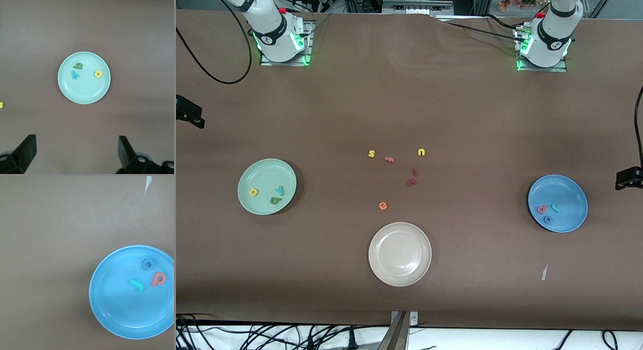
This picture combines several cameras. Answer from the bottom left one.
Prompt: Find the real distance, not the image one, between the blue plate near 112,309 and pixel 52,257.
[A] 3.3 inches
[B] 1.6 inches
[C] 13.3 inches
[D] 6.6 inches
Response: D

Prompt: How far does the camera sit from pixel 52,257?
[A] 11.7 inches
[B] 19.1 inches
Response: B

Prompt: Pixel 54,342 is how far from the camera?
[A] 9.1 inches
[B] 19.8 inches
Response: B

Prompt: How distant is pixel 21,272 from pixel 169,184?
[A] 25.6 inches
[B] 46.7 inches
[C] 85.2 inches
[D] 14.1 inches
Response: D

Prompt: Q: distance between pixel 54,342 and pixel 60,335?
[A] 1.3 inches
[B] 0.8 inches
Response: B

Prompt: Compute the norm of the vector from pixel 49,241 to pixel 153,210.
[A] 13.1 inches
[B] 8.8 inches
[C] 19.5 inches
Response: B

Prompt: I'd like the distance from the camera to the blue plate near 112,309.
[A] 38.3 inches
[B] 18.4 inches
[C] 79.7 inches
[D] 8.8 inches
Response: B

